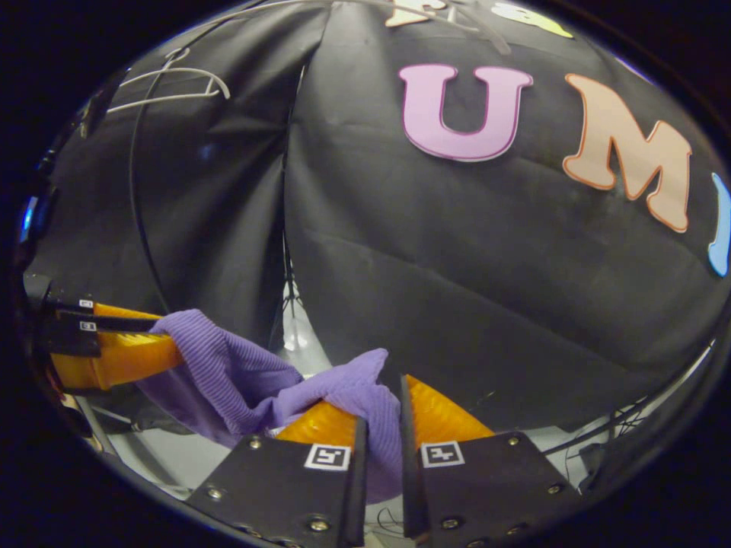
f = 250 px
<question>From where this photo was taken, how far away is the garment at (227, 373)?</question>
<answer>12.7 cm</answer>
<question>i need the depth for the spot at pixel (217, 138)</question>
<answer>47.0 cm</answer>
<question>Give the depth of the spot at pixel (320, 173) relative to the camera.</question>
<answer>63.4 cm</answer>
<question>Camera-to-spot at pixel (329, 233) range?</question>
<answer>68.3 cm</answer>
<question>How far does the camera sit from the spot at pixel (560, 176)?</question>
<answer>31.5 cm</answer>
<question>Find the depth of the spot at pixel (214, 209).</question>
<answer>57.1 cm</answer>
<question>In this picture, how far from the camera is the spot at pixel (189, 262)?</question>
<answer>57.3 cm</answer>
